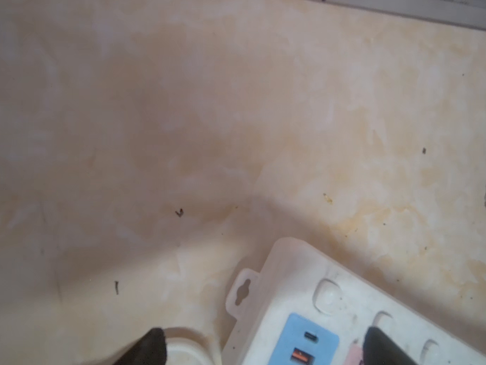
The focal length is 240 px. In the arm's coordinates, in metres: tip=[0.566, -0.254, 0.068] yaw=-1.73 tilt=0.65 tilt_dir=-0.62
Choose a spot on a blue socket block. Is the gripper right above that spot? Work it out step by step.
Blue socket block: pixel (300, 360)
Spot straight below the gripper: (244, 316)
Gap right in the picture: about 0.029 m
Gap up in the picture: about -0.021 m
Picture right, in the arm's axes = (cos(yaw), sin(yaw)) = (cos(-1.73), sin(-1.73)) = (-0.159, -0.987)
Picture up, in the arm's axes = (-sin(yaw), cos(yaw)) = (0.987, -0.159)
Move = gap right * picture right + gap up * picture up = 0.029 * (-0.159, -0.987) + (-0.021) * (0.987, -0.159) = (-0.025, -0.025) m
Target = tip + move = (0.566, -0.254) + (-0.025, -0.025) = (0.541, -0.279) m
Distance to move = sqrt((-0.025)^2 + (-0.025)^2) = 0.035 m
Lined up (within 0.02 m)? 0.035 >= 0.02, so no
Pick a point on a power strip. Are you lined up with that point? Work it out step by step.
Power strip: pixel (307, 311)
Spot straight below the gripper: (244, 316)
Gap right in the picture: about 0.032 m
Gap up in the picture: about 0.002 m
Picture right, in the arm's axes = (cos(yaw), sin(yaw)) = (cos(-1.73), sin(-1.73)) = (-0.159, -0.987)
Picture up, in the arm's axes = (-sin(yaw), cos(yaw)) = (0.987, -0.159)
Move = gap right * picture right + gap up * picture up = 0.032 * (-0.159, -0.987) + 0.002 * (0.987, -0.159) = (-0.003, -0.032) m
Target = tip + move = (0.566, -0.254) + (-0.003, -0.032) = (0.563, -0.286) m
Distance to move = sqrt((-0.003)^2 + (-0.032)^2) = 0.032 m
Lined up (within 0.02 m)? 0.032 >= 0.02, so no
